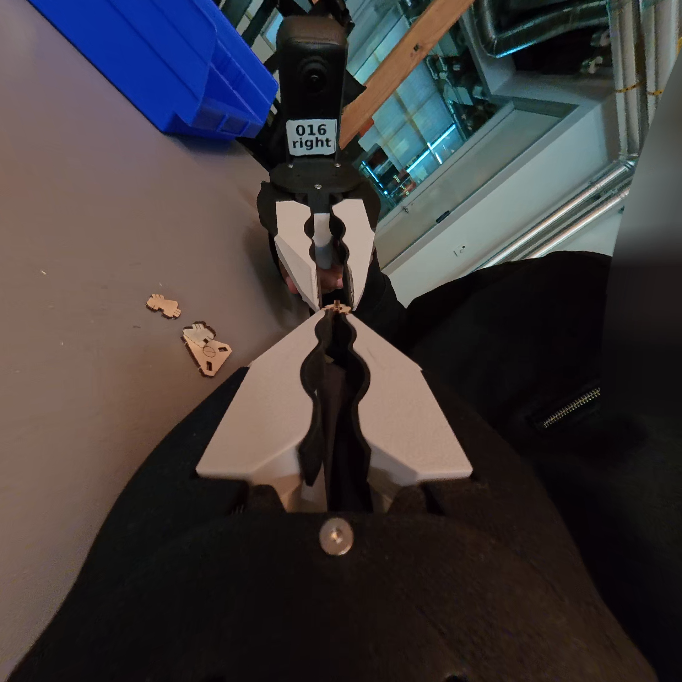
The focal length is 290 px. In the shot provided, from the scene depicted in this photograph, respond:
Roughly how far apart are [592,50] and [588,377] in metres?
3.753

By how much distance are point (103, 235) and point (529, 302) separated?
0.341 meters

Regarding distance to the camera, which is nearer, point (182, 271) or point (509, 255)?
point (182, 271)

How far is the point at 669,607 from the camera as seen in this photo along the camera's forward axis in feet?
0.497

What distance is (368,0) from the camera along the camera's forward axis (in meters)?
4.338

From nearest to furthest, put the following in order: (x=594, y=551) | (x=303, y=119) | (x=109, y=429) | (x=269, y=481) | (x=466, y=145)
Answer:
(x=269, y=481) < (x=109, y=429) < (x=594, y=551) < (x=303, y=119) < (x=466, y=145)

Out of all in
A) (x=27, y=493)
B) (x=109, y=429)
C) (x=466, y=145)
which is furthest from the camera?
(x=466, y=145)

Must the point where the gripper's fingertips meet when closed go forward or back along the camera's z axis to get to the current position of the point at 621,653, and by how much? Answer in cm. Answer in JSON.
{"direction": "back", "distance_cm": 11.1}

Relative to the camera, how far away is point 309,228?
208mm

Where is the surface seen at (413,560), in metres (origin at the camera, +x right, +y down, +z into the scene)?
(0.012, 0.036, 0.047)

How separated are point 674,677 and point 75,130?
460 millimetres

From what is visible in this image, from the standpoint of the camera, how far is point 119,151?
21.5 cm

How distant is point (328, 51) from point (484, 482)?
0.245 m

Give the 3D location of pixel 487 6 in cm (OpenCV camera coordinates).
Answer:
(136.7, -313.1, 267.6)

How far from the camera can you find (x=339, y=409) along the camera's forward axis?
23.7 centimetres

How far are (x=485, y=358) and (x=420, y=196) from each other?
155.47 inches

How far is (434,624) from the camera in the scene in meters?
0.041

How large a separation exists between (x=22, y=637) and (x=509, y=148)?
3.898 metres

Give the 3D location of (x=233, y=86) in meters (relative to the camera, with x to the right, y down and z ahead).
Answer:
(-0.152, -0.361, 0.405)

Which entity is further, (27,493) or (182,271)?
(182,271)

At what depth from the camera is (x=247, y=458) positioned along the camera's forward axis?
6.7 cm

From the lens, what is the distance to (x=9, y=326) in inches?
4.14

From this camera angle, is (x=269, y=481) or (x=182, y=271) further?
(x=182, y=271)

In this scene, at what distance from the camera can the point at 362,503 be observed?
0.177 meters

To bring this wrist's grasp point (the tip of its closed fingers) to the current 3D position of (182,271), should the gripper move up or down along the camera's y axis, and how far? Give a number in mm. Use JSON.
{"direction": "up", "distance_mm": 32}

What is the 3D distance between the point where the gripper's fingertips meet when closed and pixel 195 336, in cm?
8.4

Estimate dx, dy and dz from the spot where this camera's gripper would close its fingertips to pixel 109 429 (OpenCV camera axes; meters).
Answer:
(-0.089, 0.049, -0.042)
